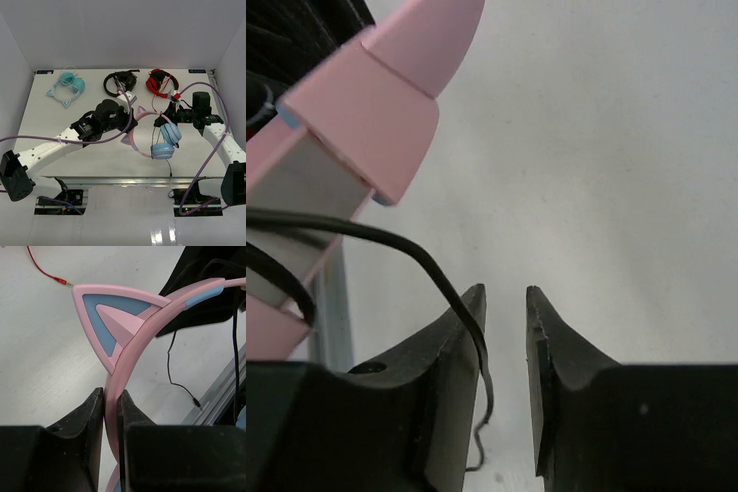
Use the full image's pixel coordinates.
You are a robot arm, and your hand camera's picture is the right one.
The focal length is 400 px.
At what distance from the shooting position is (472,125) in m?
0.438

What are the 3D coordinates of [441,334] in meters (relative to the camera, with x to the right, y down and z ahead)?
(-0.012, 0.021, 0.098)

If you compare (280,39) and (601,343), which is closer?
(280,39)

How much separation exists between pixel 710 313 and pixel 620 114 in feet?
0.684

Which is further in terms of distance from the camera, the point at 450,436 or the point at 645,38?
the point at 645,38

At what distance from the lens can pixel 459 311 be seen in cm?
11.5

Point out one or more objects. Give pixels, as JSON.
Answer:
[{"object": "black cable", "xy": [399, 241]}]

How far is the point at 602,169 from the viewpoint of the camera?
0.371m

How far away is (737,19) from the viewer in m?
0.392

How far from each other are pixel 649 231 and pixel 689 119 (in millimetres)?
122

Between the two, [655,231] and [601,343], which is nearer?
[601,343]

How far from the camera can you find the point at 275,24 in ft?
0.463

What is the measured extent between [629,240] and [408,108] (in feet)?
0.918

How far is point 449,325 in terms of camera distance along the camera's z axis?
0.106m

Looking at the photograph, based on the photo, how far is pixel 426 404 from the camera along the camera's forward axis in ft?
0.223

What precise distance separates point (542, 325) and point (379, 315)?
30.3 cm

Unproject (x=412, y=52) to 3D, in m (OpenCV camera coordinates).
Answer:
(-0.019, -0.046, 0.097)

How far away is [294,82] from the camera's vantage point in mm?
160
